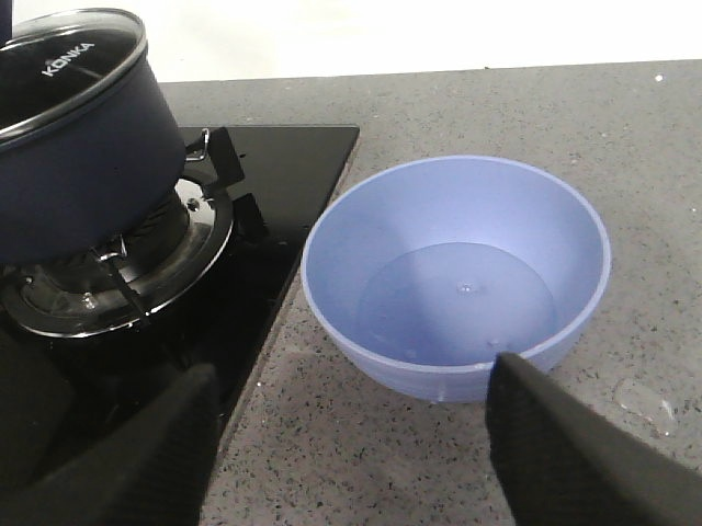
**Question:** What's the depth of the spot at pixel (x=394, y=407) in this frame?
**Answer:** 289 mm

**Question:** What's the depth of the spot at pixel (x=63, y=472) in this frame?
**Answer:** 74 mm

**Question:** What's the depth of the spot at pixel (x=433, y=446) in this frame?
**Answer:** 270 mm

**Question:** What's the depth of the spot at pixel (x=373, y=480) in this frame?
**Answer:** 264 mm

